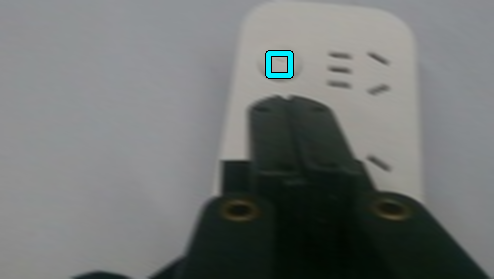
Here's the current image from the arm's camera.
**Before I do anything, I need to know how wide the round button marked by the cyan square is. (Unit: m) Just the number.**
0.014

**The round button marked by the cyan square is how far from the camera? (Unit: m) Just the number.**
0.171

